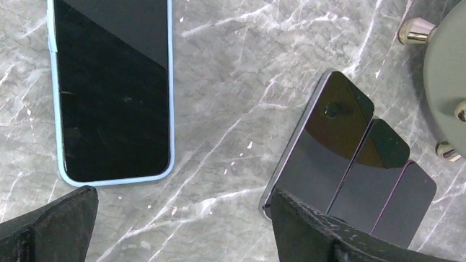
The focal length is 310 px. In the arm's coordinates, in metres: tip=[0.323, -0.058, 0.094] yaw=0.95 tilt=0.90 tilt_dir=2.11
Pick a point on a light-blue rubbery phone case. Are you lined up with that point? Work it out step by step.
Light-blue rubbery phone case: pixel (129, 180)
Where the gripper would land, going straight down: (141, 173)
Gap right in the picture ≈ -0.009 m
Gap up in the picture ≈ -0.005 m
Picture right, in the arm's axes = (cos(yaw), sin(yaw)) = (cos(0.95), sin(0.95)) = (0.582, 0.813)
Picture up, in the arm's axes = (-sin(yaw), cos(yaw)) = (-0.813, 0.582)
Move = gap right × picture right + gap up × picture up = -0.009 × (0.582, 0.813) + (-0.005) × (-0.813, 0.582) = (-0.001, -0.010) m
New position = tip + move = (0.323, -0.058) + (-0.001, -0.010) = (0.322, -0.068) m
Length of the move = √((-0.001)² + (-0.010)²) = 0.010 m
Lined up (within 0.02 m)? 0.010 < 0.02, so yes
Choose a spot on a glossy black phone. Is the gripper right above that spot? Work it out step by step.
Glossy black phone: pixel (384, 151)
Where the gripper would land, going straight down: (141, 173)
Gap right in the picture ≈ 0.251 m
Gap up in the picture ≈ 0.009 m
Picture right, in the arm's axes = (cos(yaw), sin(yaw)) = (cos(0.95), sin(0.95)) = (0.582, 0.813)
Picture up, in the arm's axes = (-sin(yaw), cos(yaw)) = (-0.813, 0.582)
Move = gap right × picture right + gap up × picture up = 0.251 × (0.582, 0.813) + 0.009 × (-0.813, 0.582) = (0.139, 0.209) m
New position = tip + move = (0.323, -0.058) + (0.139, 0.209) = (0.462, 0.151) m
Length of the move = √(0.139² + 0.209²) = 0.251 m
Lined up (within 0.02 m)? 0.251 ≥ 0.02, so no
